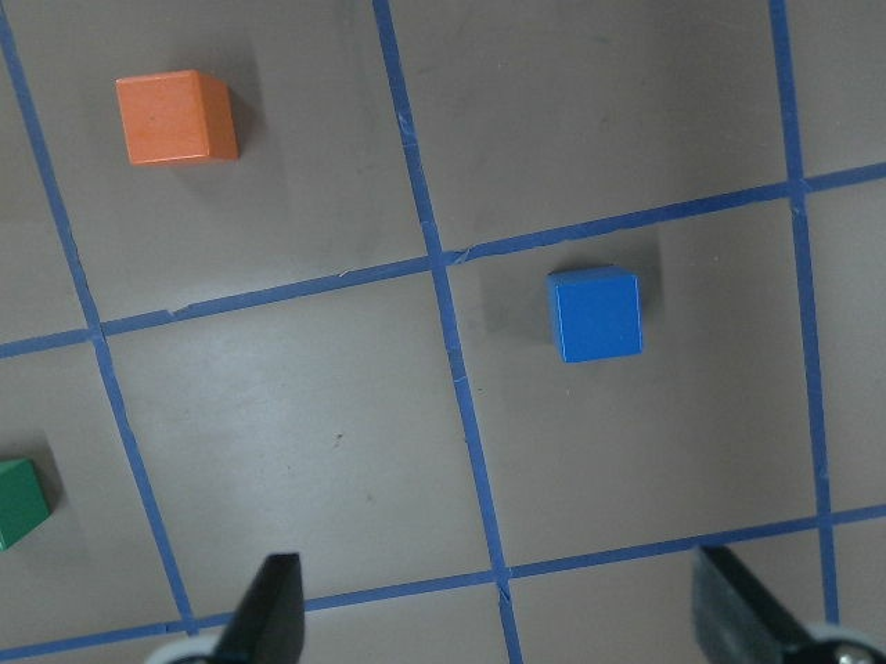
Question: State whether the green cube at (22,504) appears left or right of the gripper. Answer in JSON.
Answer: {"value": "left"}

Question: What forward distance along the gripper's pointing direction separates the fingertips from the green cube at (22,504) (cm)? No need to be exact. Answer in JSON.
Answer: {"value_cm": 29}

